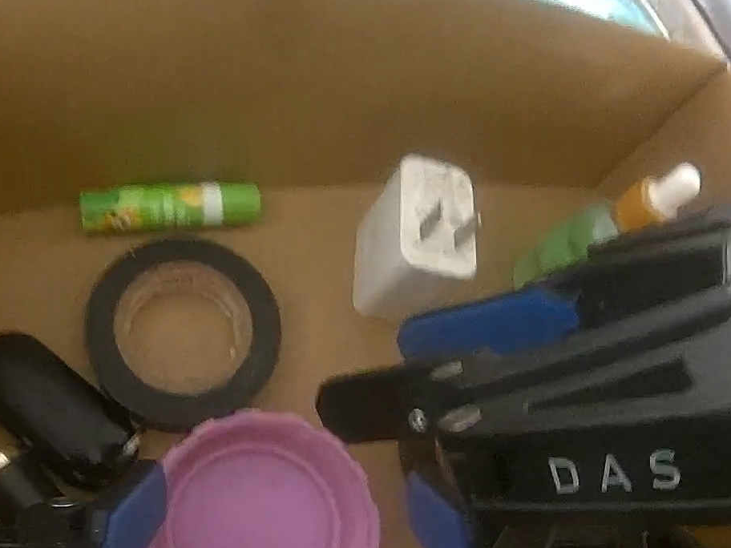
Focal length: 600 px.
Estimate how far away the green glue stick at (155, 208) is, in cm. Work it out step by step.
Real size: about 6.5 cm
Endpoints: (79, 212), (261, 203)
Apparent size = sqrt((261 - 79)^2 + (212 - 203)^2) = 182 px
Depth = focal length * real size / apparent size = 600 * 6.5 / 182 = 21.4 cm
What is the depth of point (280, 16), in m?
0.147
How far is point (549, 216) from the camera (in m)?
0.266
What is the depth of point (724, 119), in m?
0.191
